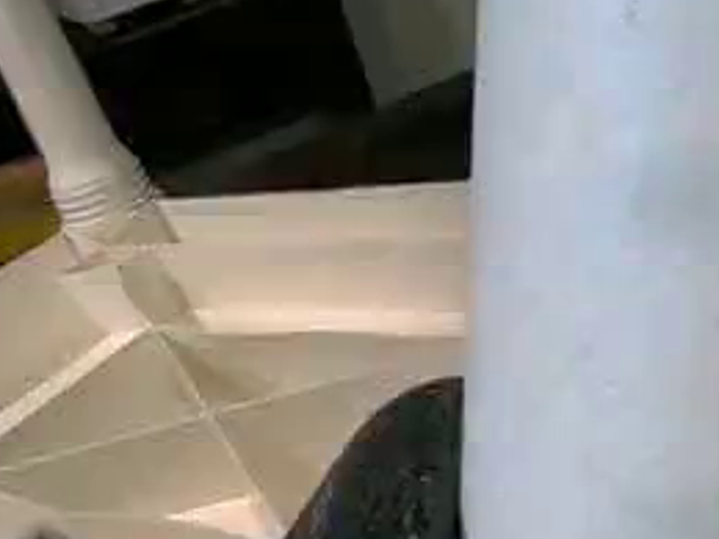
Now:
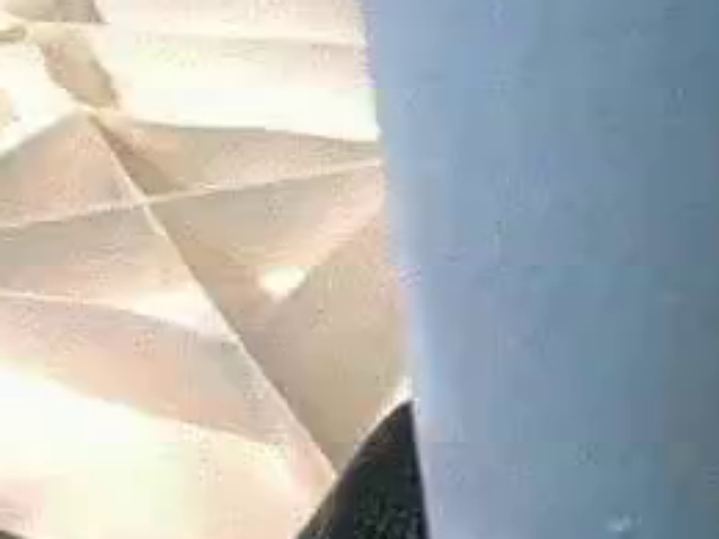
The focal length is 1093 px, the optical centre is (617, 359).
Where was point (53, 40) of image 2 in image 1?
[131, 262]
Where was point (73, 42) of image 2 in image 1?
[148, 263]
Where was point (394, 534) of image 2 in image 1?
on the gripper
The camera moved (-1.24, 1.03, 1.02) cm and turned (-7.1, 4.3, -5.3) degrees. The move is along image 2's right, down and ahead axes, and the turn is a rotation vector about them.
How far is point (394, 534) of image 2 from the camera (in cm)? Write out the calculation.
In image 1: it moves with the camera, so can't triangulate
Depth ≈ 7.9 cm
